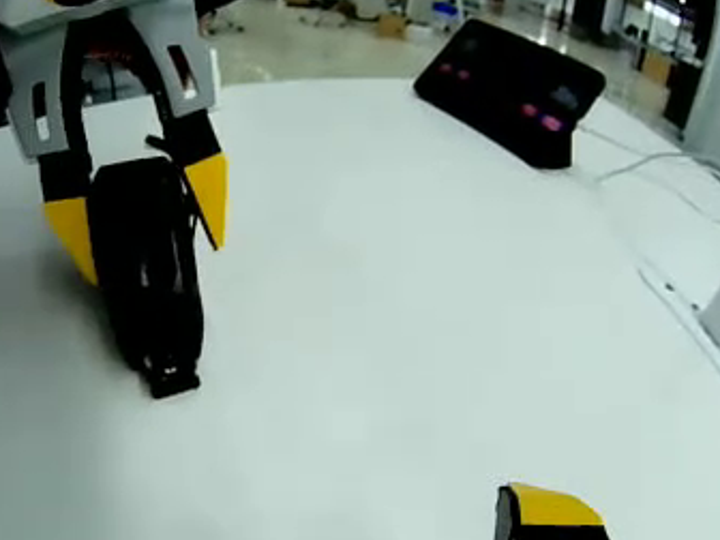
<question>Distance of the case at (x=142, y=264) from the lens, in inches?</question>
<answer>approximately 7 inches</answer>
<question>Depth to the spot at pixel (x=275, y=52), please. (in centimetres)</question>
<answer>approximately 282 centimetres</answer>
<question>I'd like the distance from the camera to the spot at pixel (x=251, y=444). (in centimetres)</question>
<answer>approximately 19 centimetres</answer>
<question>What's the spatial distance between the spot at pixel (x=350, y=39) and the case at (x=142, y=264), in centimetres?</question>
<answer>approximately 355 centimetres</answer>
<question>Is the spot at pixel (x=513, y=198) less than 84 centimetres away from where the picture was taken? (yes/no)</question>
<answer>yes</answer>
